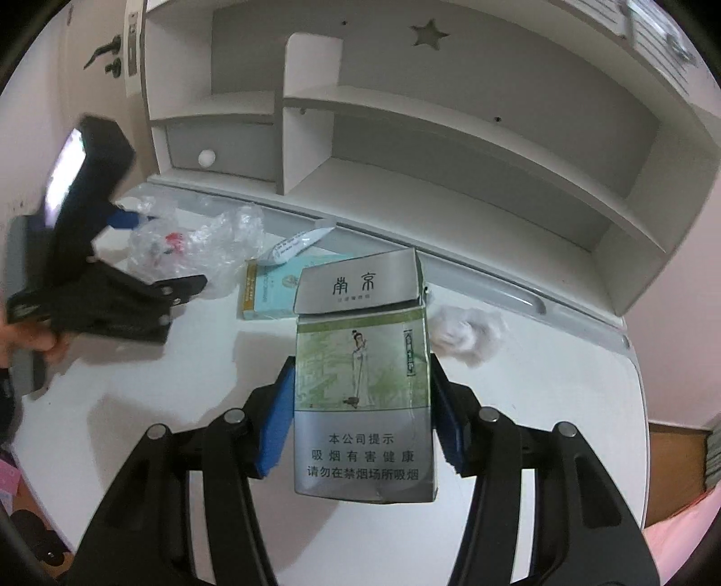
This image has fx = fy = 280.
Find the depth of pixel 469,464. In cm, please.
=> Pixel 469,464 sits about 6.1 centimeters away.
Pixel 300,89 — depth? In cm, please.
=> Depth: 23.6 centimeters.
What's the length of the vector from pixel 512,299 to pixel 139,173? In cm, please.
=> Approximately 79.1 centimeters.
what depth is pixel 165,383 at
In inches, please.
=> Around 6.1 inches.
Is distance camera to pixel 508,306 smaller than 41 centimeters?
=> Yes
